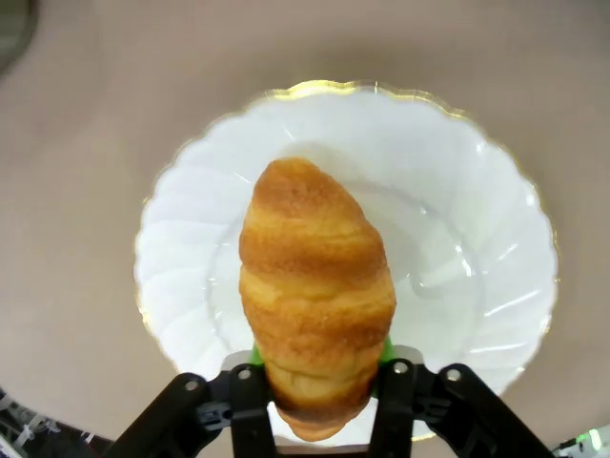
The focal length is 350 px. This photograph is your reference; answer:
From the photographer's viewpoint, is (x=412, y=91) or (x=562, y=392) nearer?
(x=412, y=91)

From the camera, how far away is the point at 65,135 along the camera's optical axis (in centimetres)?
15.3

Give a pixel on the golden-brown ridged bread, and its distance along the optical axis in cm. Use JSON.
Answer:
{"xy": [316, 285], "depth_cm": 9.6}

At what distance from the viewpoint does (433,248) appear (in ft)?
0.47

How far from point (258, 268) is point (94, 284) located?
16.4cm

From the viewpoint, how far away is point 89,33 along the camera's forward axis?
0.13m

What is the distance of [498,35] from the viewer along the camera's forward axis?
0.346 feet

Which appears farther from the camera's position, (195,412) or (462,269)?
(462,269)

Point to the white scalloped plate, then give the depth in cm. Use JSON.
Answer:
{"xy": [476, 239], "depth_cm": 13.5}

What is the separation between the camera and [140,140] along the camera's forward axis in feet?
0.49

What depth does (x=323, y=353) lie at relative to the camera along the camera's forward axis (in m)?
0.10

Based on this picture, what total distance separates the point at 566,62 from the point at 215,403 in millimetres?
188

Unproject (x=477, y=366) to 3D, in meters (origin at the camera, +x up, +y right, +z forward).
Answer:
(-0.073, 0.096, 0.167)

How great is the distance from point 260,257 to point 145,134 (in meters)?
0.10

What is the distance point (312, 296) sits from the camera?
9.6cm

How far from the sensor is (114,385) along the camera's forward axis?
0.835 feet

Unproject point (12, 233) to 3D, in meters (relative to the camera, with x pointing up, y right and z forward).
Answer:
(0.002, -0.226, 0.196)

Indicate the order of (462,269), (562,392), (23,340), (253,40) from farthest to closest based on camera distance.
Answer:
(23,340)
(562,392)
(462,269)
(253,40)

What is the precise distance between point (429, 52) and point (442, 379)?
0.12 meters
